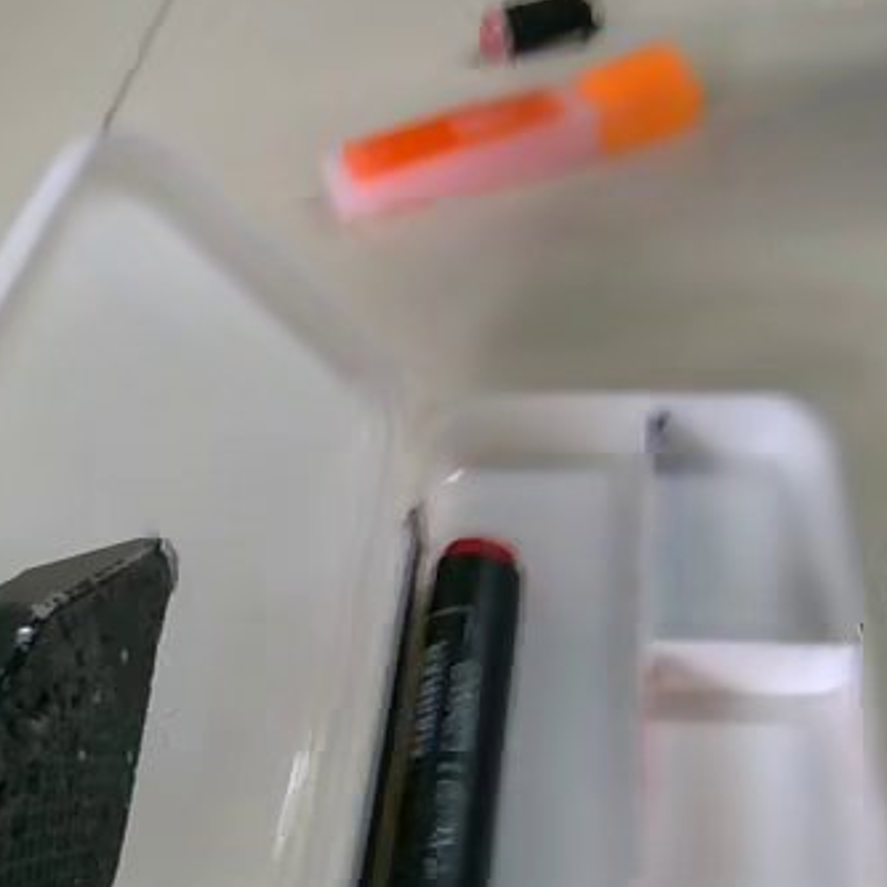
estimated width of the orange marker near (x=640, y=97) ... 2.5 cm
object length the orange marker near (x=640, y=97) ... 11.2 cm
